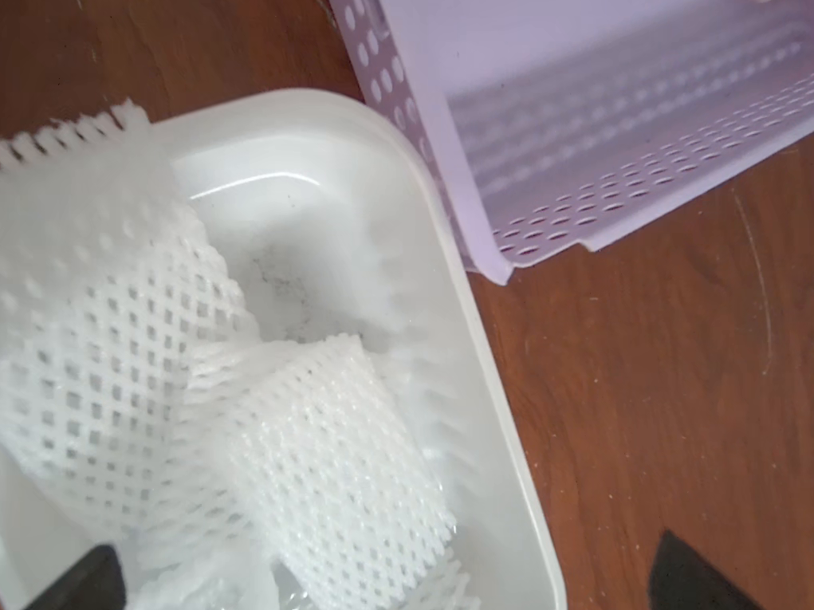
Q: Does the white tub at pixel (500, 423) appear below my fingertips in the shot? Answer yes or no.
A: No
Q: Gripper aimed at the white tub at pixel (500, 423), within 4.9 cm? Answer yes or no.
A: No
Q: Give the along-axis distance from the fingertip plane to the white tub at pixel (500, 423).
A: Approximately 9.1 cm
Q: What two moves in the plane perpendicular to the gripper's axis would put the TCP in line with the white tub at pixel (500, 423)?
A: Right by 4.1 cm, down by 5.6 cm
